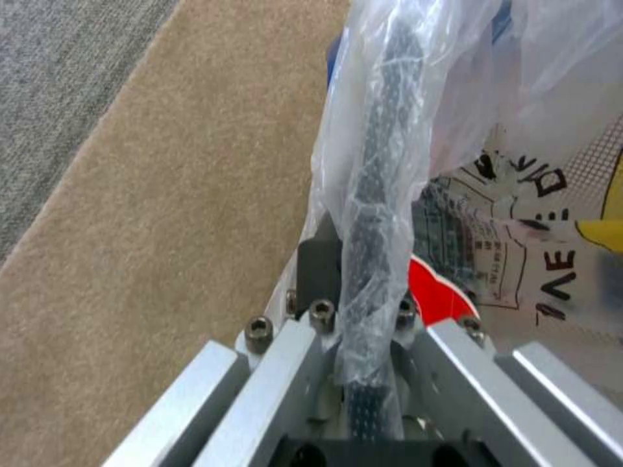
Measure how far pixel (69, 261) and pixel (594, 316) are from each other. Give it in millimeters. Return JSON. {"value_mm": 460}
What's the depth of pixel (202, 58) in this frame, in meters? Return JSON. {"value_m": 0.403}
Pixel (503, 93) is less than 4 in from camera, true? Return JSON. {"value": false}
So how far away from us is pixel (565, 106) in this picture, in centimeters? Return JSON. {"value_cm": 18.7}
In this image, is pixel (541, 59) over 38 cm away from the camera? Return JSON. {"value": false}
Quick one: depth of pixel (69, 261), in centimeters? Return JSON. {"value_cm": 32.9}
